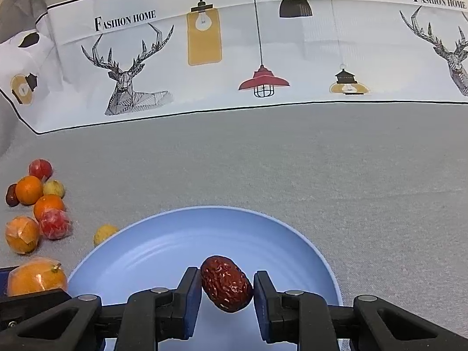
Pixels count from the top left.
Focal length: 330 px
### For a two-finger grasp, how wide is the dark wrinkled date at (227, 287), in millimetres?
I'd put it at 19 mm.

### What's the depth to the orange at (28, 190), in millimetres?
The depth is 356 mm.

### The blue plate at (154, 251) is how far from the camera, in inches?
It's about 10.5 in away.

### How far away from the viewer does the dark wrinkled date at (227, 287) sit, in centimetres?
The depth is 14.3 cm.

